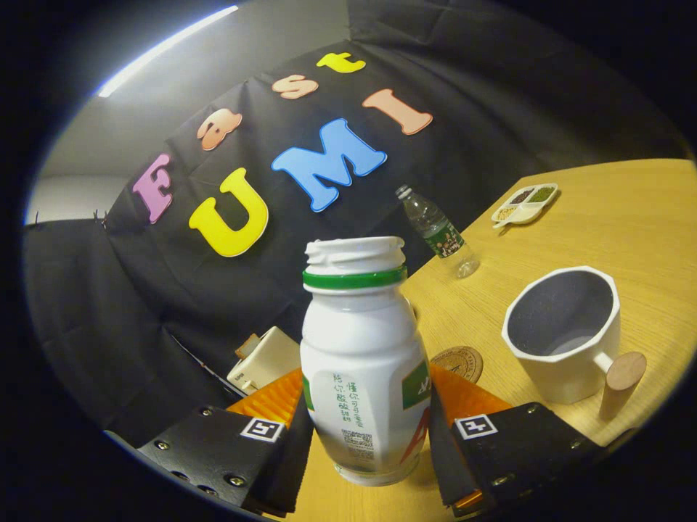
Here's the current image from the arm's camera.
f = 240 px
Find the distance between the glossy white plastic bottle near x=364, y=370 and the surface at x=224, y=327.
Answer: ~85.9 cm
Find the distance between the surface at x=339, y=293 and the surface at x=380, y=425.
Answer: ~6.3 cm
Find the distance between the surface at x=339, y=235 and the surface at x=430, y=125.
Answer: ~54.8 cm
